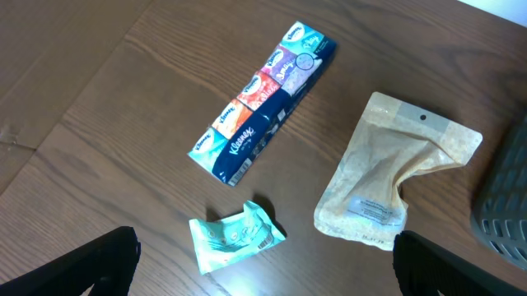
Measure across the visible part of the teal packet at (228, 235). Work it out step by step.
True size: about 11.1 cm
Edge pixels: (194, 247), (271, 222)
Apparent size = sqrt((271 - 194)^2 + (247 - 222)^2) = 81 px
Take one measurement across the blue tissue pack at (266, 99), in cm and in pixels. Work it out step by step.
True size: about 26.6 cm
Edge pixels: (209, 172), (320, 33)
Apparent size = sqrt((320 - 209)^2 + (172 - 33)^2) = 178 px
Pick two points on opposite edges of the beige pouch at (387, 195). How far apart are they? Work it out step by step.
True size: about 20.5 cm
Edge pixels: (364, 243), (429, 111)
Apparent size = sqrt((429 - 364)^2 + (243 - 111)^2) = 147 px
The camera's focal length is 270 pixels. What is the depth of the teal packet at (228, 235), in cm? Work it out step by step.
Depth = focal length * true size / apparent size = 270 * 11.1 / 81 = 37.0 cm
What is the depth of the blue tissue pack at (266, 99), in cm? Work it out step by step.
Depth = focal length * true size / apparent size = 270 * 26.6 / 178 = 40.3 cm
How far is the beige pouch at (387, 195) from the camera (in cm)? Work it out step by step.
Depth = focal length * true size / apparent size = 270 * 20.5 / 147 = 37.7 cm
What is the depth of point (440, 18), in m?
0.45
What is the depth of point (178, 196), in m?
0.43
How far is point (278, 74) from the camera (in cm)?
38.9
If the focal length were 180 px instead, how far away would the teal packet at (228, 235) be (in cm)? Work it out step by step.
Depth = focal length * true size / apparent size = 180 * 11.1 / 81 = 24.7 cm
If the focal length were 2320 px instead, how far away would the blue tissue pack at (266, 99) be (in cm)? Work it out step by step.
Depth = focal length * true size / apparent size = 2320 * 26.6 / 178 = 346.7 cm
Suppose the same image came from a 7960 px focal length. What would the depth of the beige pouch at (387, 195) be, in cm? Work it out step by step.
Depth = focal length * true size / apparent size = 7960 * 20.5 / 147 = 1110.1 cm
